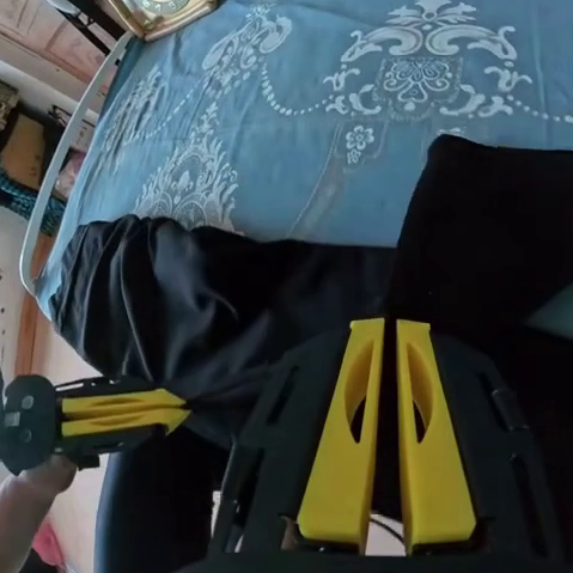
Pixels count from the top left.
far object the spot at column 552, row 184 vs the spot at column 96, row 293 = The spot at column 96, row 293
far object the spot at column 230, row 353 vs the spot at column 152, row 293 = The spot at column 152, row 293
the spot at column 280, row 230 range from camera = 408 millimetres
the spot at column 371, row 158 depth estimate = 358 millimetres
